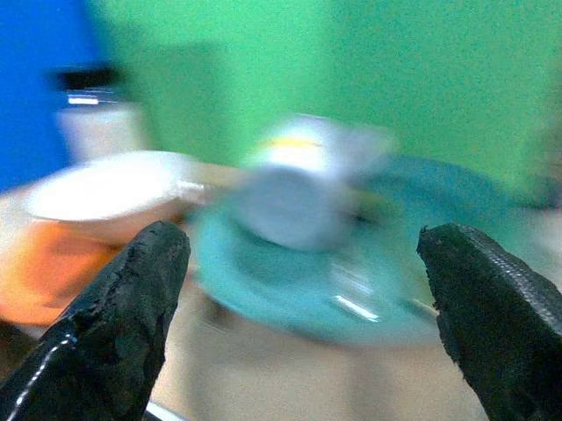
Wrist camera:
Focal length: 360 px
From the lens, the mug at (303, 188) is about 0.24 m away.
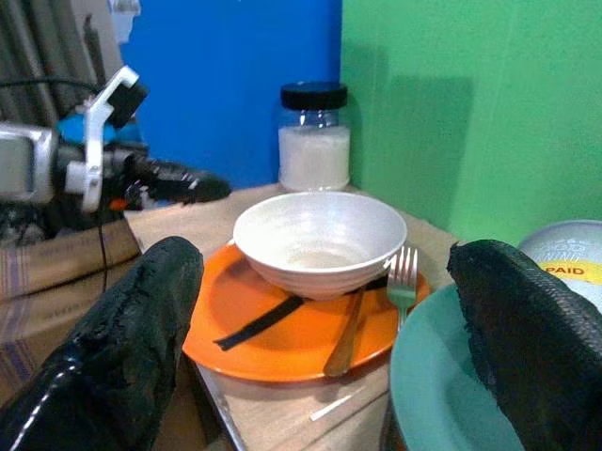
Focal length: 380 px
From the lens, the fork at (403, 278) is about 0.33 m away.
